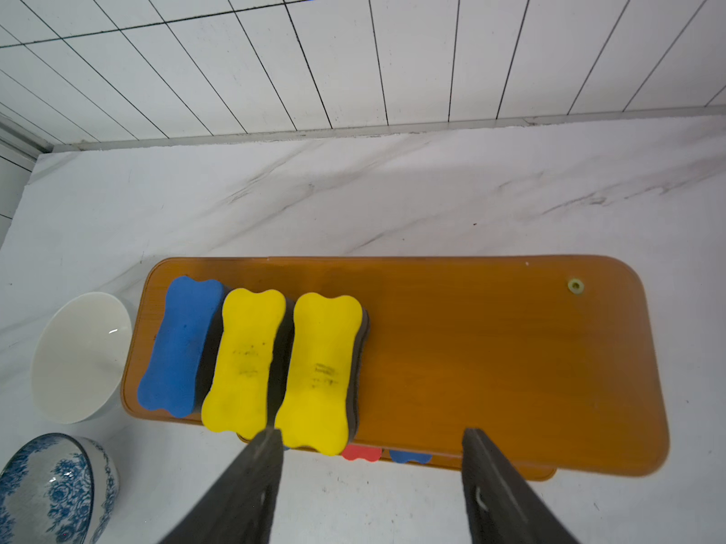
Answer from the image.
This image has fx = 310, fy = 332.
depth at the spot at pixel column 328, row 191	38 centimeters
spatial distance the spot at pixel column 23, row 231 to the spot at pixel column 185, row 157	27 centimeters
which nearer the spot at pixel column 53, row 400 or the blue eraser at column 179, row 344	the blue eraser at column 179, row 344
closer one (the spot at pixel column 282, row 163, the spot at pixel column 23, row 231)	the spot at pixel column 282, row 163
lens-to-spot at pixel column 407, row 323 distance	17 centimeters
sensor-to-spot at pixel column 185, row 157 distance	45 centimeters
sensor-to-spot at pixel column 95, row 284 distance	41 centimeters
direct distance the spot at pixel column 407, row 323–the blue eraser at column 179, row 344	13 centimeters
